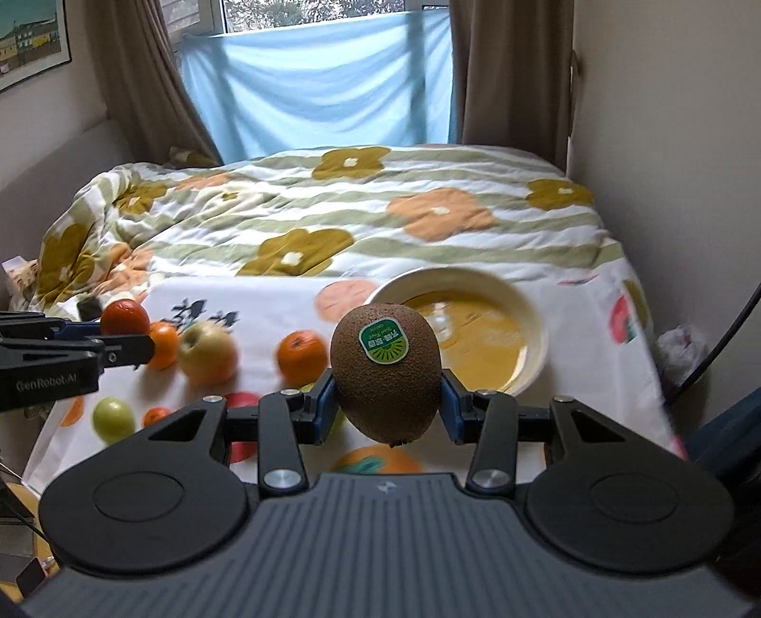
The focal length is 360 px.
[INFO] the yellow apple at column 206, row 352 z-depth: 33.4 centimetres
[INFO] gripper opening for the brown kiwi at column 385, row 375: 4.0 centimetres
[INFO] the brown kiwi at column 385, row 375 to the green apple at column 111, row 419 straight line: 34.7 centimetres
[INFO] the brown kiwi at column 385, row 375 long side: 5.7 centimetres
